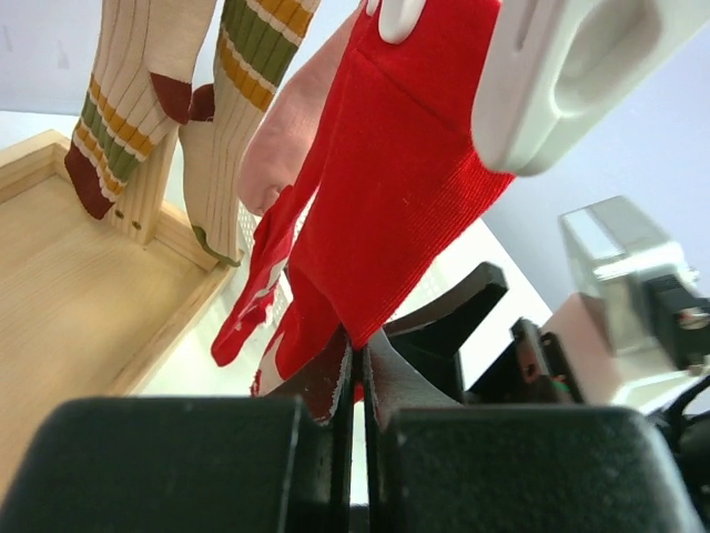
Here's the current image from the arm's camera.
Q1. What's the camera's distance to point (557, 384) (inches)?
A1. 6.2 in

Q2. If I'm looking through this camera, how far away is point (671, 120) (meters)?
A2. 0.669 m

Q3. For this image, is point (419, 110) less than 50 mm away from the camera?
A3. no

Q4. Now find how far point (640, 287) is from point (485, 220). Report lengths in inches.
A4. 32.6 in

